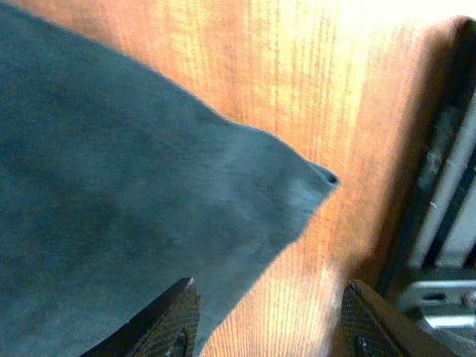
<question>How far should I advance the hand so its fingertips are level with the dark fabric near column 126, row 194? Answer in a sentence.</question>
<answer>The forward offset of the dark fabric near column 126, row 194 from the gripper's fingertips along the gripper's pointing direction is 52 millimetres.</answer>
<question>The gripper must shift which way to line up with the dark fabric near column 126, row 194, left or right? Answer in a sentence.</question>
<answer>Relative to the gripper, the dark fabric near column 126, row 194 is on the left.</answer>
